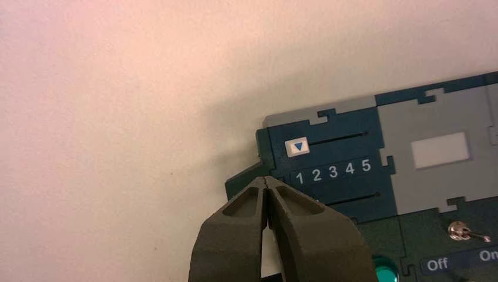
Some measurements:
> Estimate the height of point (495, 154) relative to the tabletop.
85 mm
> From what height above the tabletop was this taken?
313 mm
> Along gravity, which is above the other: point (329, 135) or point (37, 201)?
Point (329, 135)
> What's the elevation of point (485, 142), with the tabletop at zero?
85 mm
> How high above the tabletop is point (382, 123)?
86 mm
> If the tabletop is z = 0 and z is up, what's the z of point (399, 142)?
85 mm
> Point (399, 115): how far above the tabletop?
86 mm
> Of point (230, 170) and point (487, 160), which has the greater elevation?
Point (487, 160)
